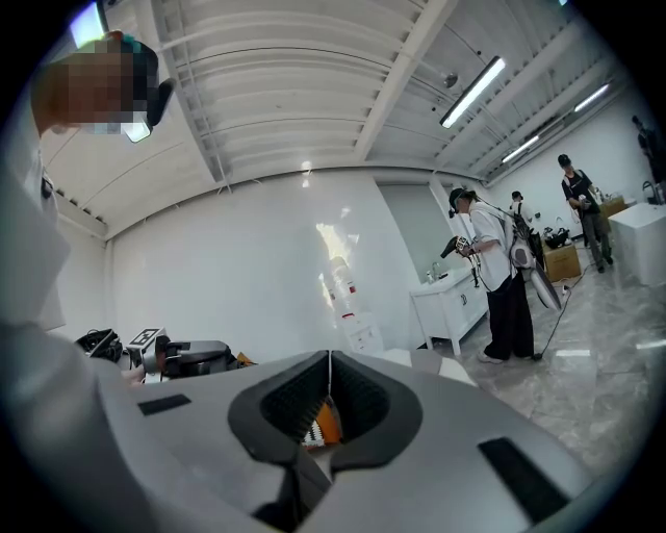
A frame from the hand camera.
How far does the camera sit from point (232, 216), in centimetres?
153.2 cm.
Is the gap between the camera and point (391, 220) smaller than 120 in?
Yes.
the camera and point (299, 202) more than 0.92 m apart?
Yes.
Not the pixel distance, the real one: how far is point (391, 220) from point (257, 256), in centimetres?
173.9 cm.
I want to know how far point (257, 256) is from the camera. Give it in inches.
59.2 in.
